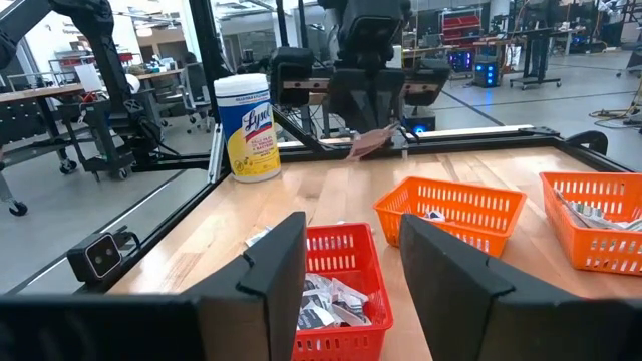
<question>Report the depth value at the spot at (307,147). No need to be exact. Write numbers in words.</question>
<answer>Eight hundred twenty-five millimetres</answer>
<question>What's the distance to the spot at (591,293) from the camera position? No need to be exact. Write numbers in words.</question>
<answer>Three hundred twenty-four millimetres</answer>
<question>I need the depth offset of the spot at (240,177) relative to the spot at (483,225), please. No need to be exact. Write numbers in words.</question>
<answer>Two hundred seventy-four millimetres</answer>
